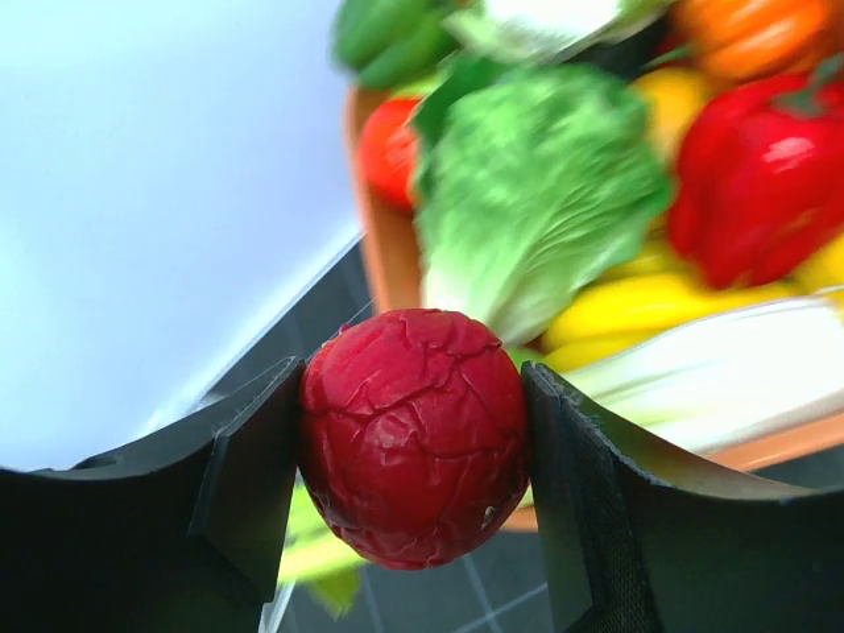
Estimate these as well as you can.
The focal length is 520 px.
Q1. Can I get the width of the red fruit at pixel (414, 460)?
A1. 5.3cm

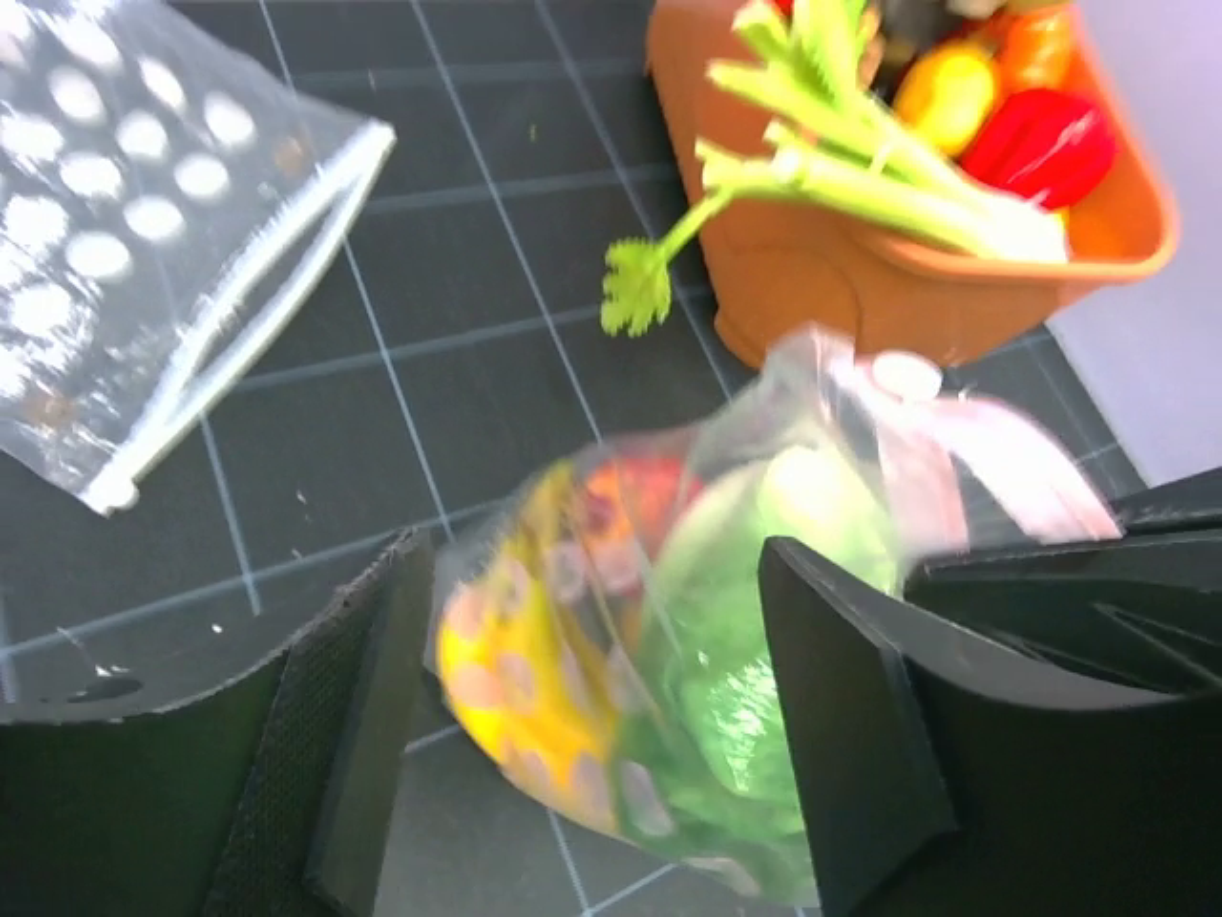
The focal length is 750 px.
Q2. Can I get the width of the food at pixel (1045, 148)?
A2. 7.8cm

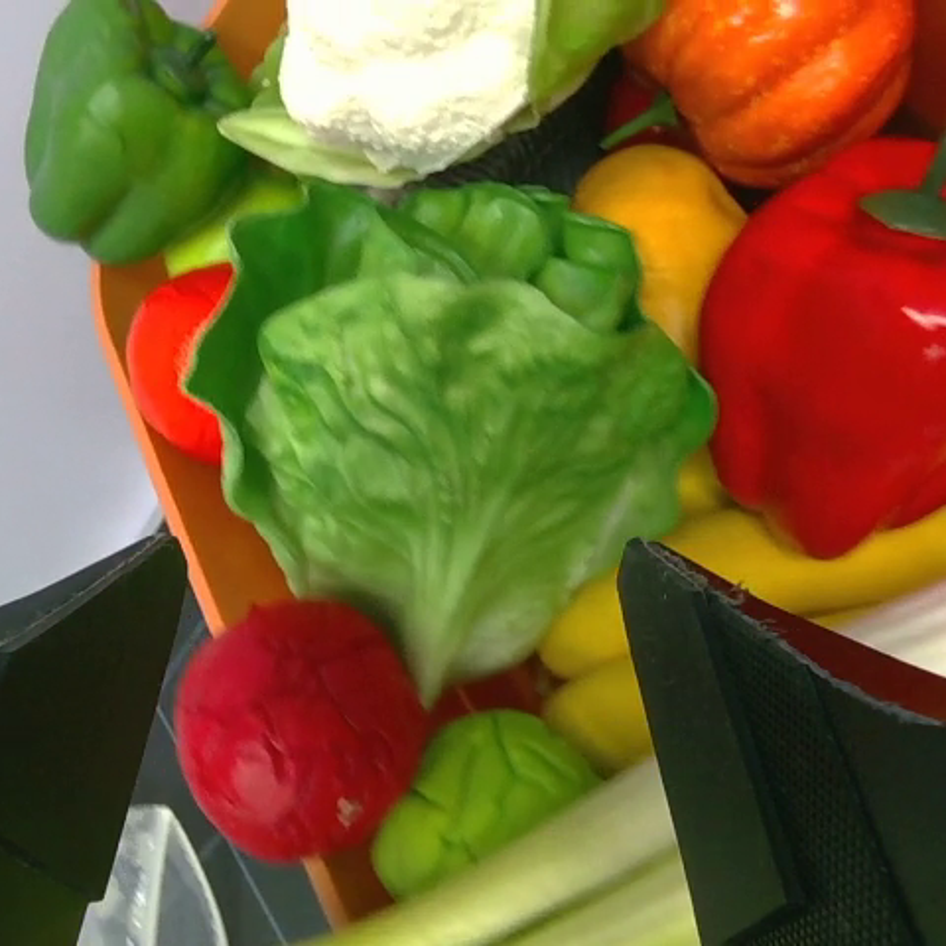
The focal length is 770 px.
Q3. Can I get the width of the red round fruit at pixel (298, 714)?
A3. 6.1cm

